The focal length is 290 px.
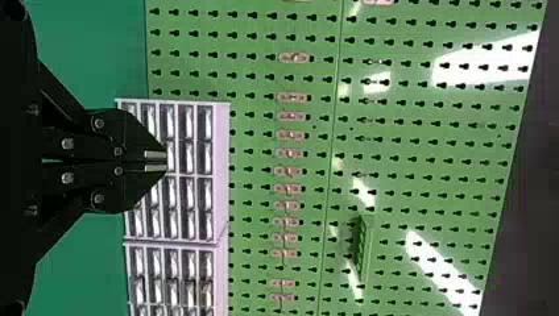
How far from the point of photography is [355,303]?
86.6 centimetres

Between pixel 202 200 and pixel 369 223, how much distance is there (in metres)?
0.45

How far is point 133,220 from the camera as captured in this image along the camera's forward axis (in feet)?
2.19

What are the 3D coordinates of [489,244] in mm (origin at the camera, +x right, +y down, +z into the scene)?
(610, 244, 816)

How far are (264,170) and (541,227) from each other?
0.88 metres

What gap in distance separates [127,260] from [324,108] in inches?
24.40

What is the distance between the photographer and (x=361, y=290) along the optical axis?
2.809 feet

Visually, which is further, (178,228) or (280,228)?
(280,228)

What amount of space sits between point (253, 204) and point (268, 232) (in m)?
0.09

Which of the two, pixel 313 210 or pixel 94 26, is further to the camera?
pixel 313 210

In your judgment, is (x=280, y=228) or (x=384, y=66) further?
(x=280, y=228)

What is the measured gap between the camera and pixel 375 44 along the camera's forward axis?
2.356 feet

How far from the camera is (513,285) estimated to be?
0.92 meters

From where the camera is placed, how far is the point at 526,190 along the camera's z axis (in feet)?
2.80

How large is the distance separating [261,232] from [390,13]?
0.67m

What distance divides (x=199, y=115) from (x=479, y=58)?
0.71 m

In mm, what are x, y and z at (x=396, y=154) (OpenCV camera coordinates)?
(319, -15, 773)

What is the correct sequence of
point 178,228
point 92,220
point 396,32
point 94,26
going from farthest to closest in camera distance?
point 396,32, point 178,228, point 92,220, point 94,26

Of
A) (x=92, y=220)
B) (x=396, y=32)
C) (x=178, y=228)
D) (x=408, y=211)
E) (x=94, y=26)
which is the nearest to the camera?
(x=94, y=26)

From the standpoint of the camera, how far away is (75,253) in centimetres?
53.7

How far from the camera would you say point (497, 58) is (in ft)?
2.35

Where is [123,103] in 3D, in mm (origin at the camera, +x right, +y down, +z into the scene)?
(-338, -123, 615)

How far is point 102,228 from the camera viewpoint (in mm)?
601
